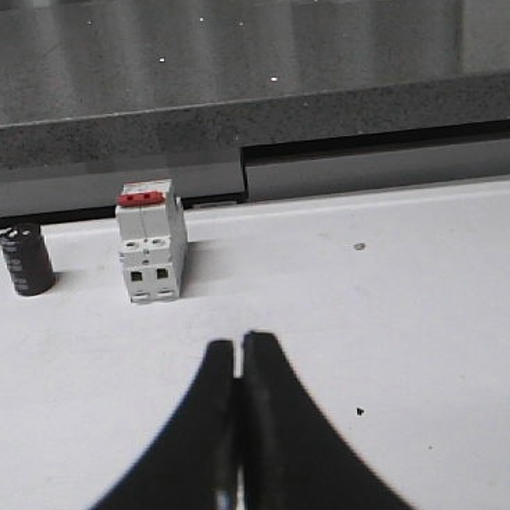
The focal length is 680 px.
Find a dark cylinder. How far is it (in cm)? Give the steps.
Pixel: (24, 246)
Edges: (16, 225), (39, 294)
Size in the image = √((39 - 16)² + (294 - 225)²) = 73 px
Actual size ≈ 5.3 cm
Distance from the camera = focal length · actual size / size in the image = 680 · 5.3 / 73 = 49.4 cm
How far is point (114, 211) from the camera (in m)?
0.60
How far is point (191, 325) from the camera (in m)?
0.45
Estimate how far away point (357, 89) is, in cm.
52.7
